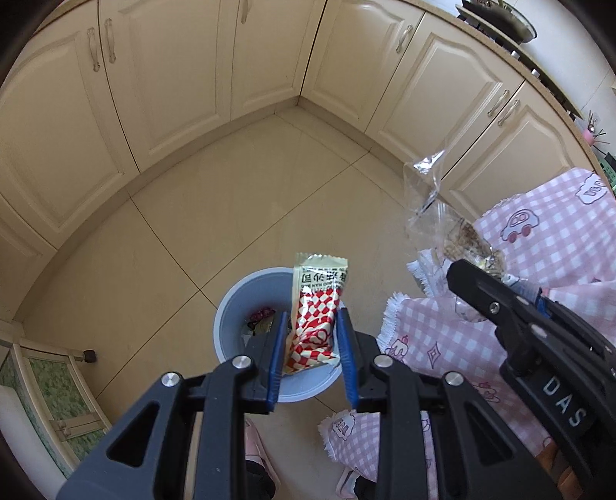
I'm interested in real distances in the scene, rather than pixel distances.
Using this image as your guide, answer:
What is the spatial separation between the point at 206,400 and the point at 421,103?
100.5cm

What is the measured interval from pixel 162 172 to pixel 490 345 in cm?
103.2

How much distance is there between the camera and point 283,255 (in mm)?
734

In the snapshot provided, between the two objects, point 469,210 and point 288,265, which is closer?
point 288,265

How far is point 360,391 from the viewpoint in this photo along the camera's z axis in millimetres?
69

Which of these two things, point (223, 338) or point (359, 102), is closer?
point (223, 338)

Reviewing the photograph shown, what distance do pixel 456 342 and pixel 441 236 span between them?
18.4cm

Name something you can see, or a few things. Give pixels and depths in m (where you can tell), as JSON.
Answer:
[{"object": "clear wrappers", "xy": [435, 204]}, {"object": "red-and-white checked snack wrapper", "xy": [314, 312], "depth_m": 0.127}, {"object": "tiled floor", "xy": [239, 204], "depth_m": 0.771}, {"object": "round grey trash bin", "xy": [231, 308], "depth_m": 0.423}]

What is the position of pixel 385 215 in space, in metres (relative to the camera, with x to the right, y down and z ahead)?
(0.298, -0.165, 0.894)

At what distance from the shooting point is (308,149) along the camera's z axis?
3.121 ft

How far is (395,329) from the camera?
0.338m

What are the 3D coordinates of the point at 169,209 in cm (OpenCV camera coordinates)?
(-48.8, -16.7, 70.4)

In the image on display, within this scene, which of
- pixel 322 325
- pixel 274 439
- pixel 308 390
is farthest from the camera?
pixel 274 439

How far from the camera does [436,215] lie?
108 mm

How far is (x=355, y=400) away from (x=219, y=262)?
26.62 inches

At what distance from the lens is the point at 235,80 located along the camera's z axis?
0.664 metres

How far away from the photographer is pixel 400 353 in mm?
310

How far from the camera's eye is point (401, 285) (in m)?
0.783
